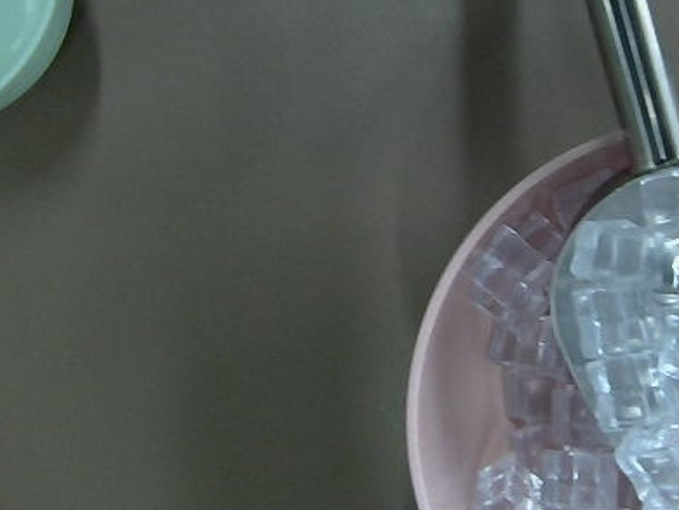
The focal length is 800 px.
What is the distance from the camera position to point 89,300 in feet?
1.237

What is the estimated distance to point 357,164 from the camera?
14.38 inches

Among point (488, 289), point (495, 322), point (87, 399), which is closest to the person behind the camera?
point (488, 289)

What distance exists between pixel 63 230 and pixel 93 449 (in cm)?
9.9

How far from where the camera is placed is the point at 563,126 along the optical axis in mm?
356

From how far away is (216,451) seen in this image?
37.2cm

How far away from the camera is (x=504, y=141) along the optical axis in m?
0.359

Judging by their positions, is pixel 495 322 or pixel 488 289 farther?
pixel 495 322

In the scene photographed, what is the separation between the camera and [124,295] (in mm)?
376

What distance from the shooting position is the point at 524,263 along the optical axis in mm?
294

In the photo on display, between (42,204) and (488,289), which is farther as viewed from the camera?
(42,204)

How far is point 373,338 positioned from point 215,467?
90 millimetres

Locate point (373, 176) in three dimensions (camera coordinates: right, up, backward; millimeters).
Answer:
(15, 36, -365)

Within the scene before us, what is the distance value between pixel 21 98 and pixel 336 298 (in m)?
0.172

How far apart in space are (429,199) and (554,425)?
112 millimetres

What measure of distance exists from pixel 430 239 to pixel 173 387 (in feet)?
0.436

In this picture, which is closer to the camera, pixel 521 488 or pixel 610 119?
pixel 521 488

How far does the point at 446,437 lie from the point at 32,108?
23.9cm

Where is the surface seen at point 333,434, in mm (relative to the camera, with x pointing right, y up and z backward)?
(-2, -79, -366)

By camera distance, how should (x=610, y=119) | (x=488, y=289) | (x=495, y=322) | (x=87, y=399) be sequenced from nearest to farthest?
(x=488, y=289)
(x=495, y=322)
(x=610, y=119)
(x=87, y=399)

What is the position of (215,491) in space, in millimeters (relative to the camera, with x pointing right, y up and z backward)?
(-54, -104, -372)

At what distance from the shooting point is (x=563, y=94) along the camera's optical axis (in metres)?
0.356

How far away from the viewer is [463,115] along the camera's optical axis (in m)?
0.361
